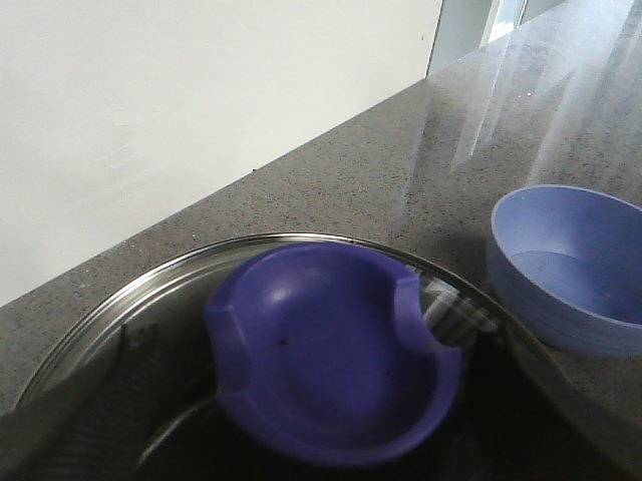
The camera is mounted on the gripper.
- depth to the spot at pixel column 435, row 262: 42.1 centimeters
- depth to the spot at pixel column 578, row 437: 7.2 centimeters
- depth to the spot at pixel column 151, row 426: 10.0 centimeters
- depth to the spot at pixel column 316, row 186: 49.1 centimeters
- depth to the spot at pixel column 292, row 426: 10.4 centimeters
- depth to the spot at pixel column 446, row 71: 75.4 centimeters
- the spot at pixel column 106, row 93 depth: 33.9 centimeters
